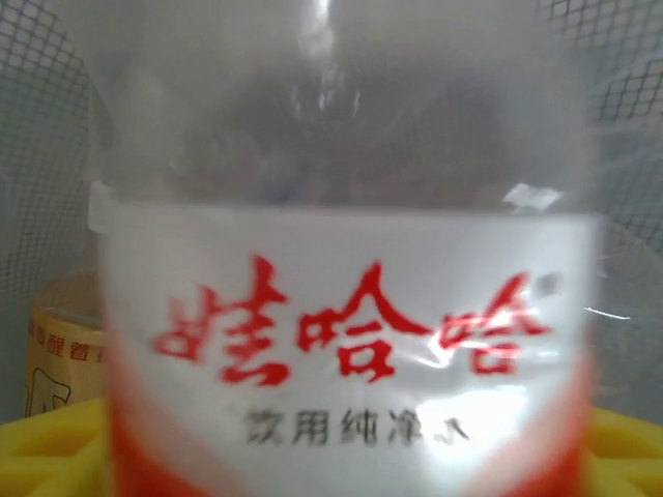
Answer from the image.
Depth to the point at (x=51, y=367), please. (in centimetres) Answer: ~14.4 centimetres
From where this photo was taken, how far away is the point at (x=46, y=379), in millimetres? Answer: ~147 millimetres
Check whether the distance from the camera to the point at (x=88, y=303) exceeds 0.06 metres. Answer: yes
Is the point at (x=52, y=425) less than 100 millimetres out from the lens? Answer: yes
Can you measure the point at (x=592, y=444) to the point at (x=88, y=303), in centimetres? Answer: ~15.3 centimetres
